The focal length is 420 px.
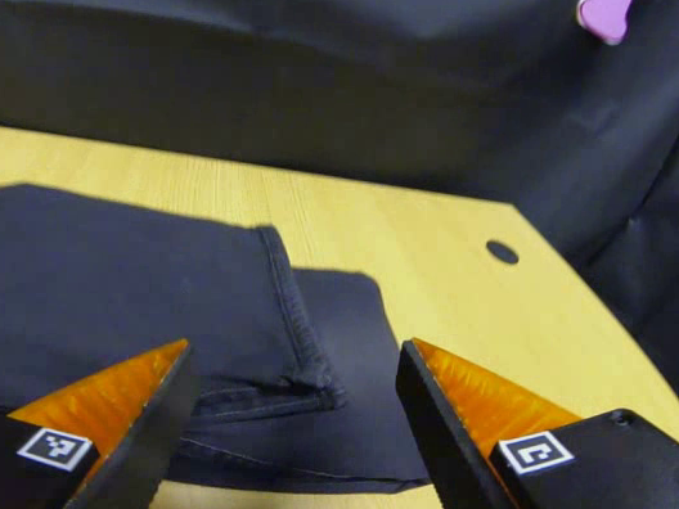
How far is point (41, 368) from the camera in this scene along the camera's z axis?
0.205m

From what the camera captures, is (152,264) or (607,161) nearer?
(152,264)

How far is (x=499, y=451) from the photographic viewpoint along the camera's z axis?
7.8 cm

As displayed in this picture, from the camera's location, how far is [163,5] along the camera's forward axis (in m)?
0.326

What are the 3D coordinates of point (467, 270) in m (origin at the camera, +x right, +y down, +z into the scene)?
(0.162, 0.027, 0.506)

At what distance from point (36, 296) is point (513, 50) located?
0.618 metres

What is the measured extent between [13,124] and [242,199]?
0.332m

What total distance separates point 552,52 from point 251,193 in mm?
488

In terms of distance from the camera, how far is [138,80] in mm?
389

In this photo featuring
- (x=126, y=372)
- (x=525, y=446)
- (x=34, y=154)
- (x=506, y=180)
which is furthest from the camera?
(x=506, y=180)

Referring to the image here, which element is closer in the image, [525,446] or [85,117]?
[525,446]

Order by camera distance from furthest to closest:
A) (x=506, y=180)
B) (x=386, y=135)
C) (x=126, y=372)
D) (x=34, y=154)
(x=506, y=180) > (x=386, y=135) > (x=34, y=154) > (x=126, y=372)

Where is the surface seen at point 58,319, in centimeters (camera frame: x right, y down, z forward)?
(-19.4, 6.1, 23.9)

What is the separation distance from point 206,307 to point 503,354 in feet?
0.990

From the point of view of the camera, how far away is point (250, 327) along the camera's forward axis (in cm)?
30.8

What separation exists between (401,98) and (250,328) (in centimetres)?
36.5

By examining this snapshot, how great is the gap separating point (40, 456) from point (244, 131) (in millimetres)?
479

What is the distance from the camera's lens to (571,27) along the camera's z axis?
45.0cm

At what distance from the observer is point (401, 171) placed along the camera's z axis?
583mm

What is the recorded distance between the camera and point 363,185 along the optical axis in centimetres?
58.3

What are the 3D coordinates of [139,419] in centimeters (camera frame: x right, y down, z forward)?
(-5.2, 5.3, 9.5)

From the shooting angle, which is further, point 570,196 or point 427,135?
point 570,196

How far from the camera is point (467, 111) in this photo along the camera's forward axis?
52.0 cm
